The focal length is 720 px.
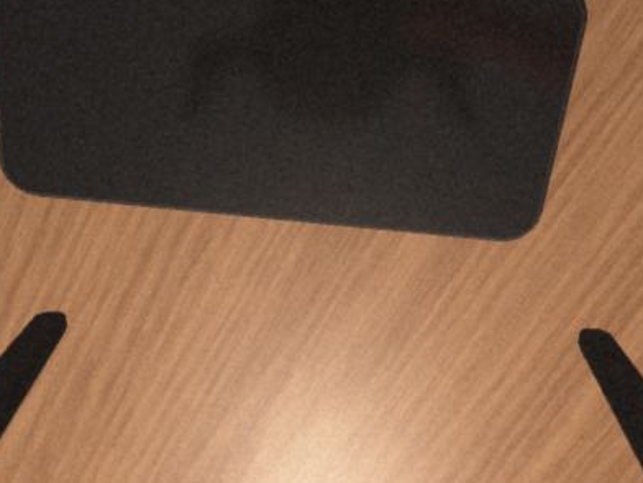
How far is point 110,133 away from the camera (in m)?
0.194

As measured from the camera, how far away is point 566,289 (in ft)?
0.733

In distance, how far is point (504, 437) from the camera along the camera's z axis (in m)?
0.250

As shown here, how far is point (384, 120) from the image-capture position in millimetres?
191

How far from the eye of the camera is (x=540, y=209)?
0.665 feet

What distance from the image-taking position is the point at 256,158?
197 millimetres

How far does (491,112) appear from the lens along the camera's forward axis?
0.622 ft

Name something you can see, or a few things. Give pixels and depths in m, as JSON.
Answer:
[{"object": "phone", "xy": [276, 79], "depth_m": 0.187}]

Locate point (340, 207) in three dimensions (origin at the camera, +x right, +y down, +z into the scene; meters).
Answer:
(0.005, -0.010, 0.203)

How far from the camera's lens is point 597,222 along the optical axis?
0.698ft
